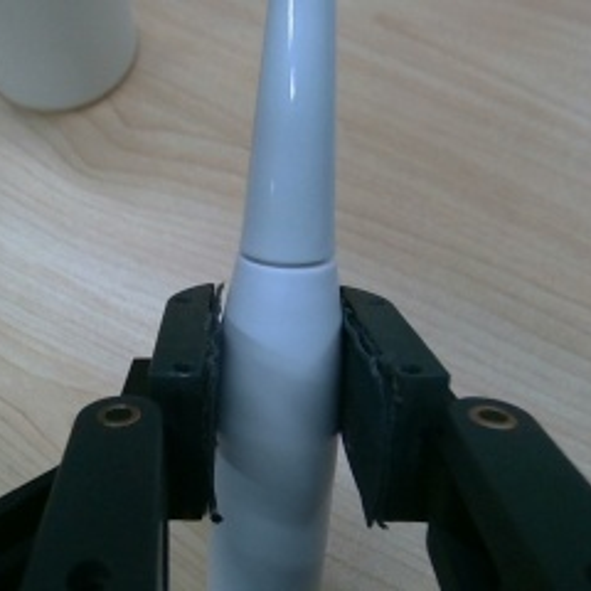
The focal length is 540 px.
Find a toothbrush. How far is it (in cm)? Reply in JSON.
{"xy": [279, 373], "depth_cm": 8.7}
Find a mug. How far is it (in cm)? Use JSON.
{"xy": [52, 48], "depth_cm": 20.3}
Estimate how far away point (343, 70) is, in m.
0.24
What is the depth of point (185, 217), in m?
0.22
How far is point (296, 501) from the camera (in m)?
0.09
